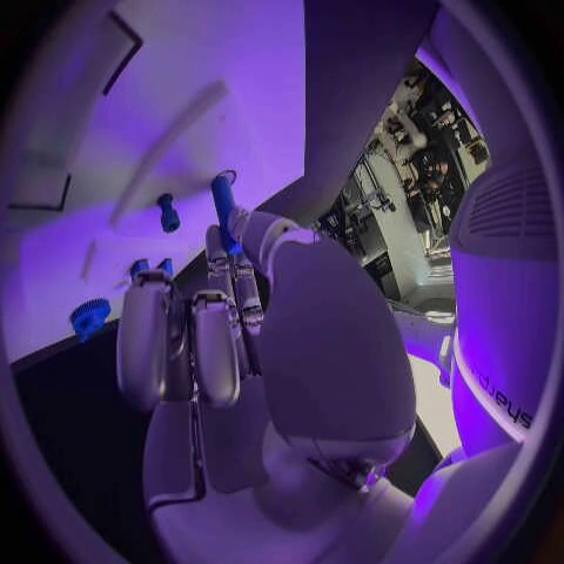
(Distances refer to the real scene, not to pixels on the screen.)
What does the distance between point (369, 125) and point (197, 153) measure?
220 millimetres

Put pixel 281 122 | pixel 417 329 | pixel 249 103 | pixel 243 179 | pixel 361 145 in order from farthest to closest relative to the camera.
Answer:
pixel 417 329
pixel 361 145
pixel 243 179
pixel 281 122
pixel 249 103

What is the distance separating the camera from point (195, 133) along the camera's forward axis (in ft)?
0.22

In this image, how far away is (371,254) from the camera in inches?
55.39

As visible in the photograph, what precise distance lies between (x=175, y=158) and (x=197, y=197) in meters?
0.05

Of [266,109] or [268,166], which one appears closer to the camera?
[266,109]

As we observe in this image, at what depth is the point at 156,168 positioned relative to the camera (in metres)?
0.07

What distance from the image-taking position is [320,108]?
4.17 inches

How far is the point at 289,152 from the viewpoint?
14.4 centimetres

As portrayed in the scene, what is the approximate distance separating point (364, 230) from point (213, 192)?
5.267 ft

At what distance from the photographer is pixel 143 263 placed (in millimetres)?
129

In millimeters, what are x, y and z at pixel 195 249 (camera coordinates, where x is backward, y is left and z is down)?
(-212, 121, -37)

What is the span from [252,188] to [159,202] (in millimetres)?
101

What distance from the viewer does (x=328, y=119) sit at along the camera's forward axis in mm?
123

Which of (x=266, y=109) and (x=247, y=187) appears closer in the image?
(x=266, y=109)

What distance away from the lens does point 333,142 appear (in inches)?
6.62

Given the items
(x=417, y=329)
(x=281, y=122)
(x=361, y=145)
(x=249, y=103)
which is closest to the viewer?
(x=249, y=103)

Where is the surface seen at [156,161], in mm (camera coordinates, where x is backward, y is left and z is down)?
(-65, 70, -55)

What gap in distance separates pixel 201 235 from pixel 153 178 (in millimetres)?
118

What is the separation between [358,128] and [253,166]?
0.15m

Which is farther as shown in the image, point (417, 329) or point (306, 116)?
point (417, 329)

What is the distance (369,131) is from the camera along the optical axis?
171 mm

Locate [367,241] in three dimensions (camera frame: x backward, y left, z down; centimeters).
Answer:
(-140.5, -87.4, -31.1)
